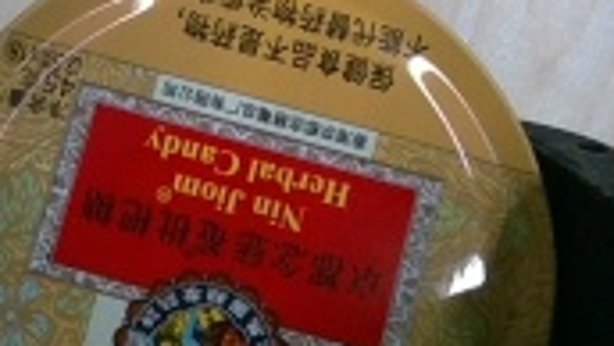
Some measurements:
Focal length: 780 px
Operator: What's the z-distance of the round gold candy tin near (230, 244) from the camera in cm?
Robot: 7.8 cm
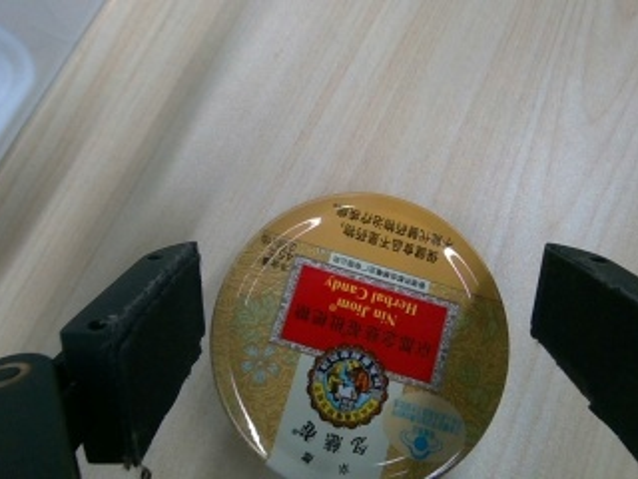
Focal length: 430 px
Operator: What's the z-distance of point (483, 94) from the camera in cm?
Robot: 14.0 cm
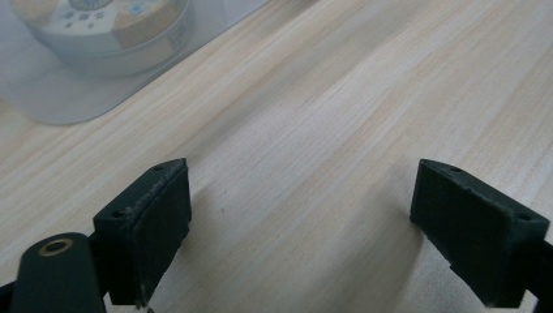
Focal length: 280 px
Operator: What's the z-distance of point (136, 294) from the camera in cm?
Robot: 6.1 cm
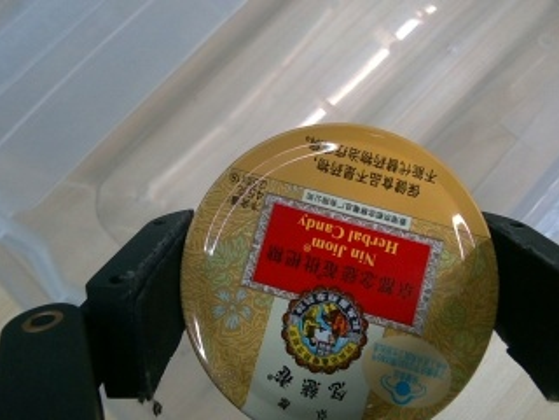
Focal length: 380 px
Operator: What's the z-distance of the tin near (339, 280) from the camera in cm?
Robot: 7.7 cm
